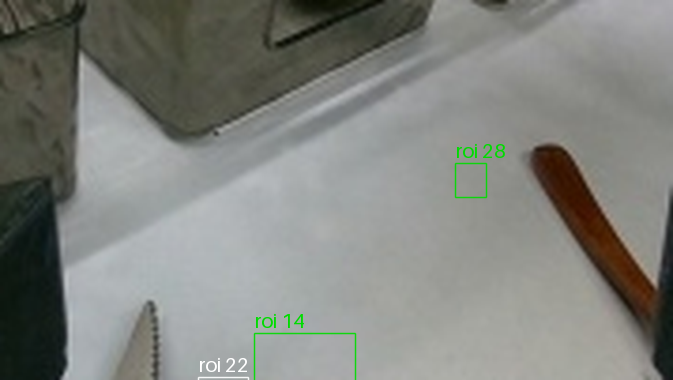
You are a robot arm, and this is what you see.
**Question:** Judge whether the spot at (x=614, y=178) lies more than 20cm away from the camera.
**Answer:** yes

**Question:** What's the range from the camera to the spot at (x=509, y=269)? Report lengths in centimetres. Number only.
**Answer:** 29.4

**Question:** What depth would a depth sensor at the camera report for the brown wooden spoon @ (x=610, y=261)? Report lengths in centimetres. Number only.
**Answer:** 29.8

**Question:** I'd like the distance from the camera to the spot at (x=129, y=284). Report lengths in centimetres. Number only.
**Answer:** 25.5

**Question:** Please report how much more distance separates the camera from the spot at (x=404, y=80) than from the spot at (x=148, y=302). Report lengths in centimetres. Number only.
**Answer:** 11.2

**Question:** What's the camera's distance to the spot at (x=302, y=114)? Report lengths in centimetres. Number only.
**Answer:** 32.5

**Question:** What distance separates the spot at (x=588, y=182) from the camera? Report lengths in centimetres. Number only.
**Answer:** 33.5

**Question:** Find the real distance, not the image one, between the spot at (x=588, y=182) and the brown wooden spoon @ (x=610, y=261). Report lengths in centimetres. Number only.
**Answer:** 4.7

